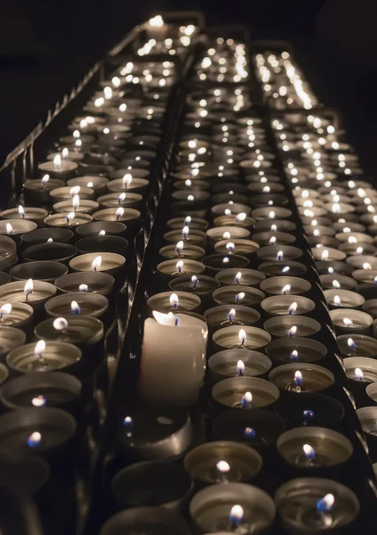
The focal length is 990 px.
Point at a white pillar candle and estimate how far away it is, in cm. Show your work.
Pixel: (173, 359)
Endpoints: (167, 404), (178, 314)
Span in the image = √((178 − 167)² + (404 − 314)²) = 91 px
Physical span ≈ 5.3 cm
Depth = focal length × physical span ÷ span in the image = 990 × 5.3 ÷ 91 = 57.7 cm
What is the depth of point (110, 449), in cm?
54.4
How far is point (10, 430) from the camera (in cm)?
50.3
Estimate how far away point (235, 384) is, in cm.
59.5
